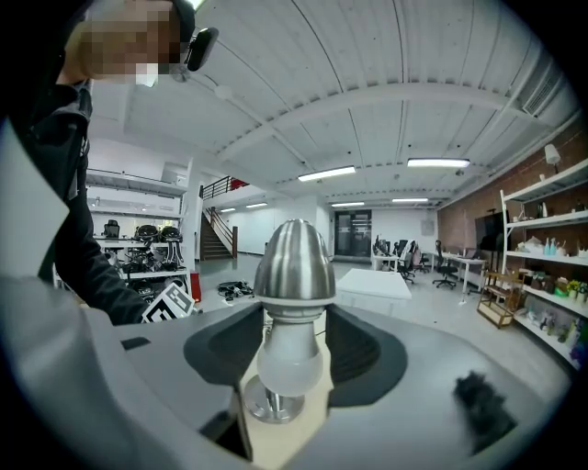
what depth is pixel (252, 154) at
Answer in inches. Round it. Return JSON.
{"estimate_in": 104}
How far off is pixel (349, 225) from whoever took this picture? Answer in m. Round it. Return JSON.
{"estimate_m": 5.59}
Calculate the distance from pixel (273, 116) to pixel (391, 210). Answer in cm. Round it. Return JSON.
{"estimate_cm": 557}
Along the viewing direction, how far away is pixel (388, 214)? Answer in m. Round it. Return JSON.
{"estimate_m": 5.12}
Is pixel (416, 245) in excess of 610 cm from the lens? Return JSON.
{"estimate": false}
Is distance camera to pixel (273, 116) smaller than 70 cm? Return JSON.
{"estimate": false}
